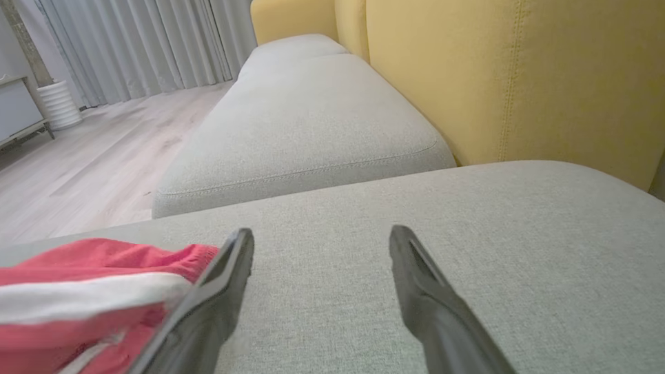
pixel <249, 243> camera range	0.1 m
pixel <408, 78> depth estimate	0.9 m
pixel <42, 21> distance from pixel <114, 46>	0.6 m
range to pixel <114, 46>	3.3 m
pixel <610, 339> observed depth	0.2 m
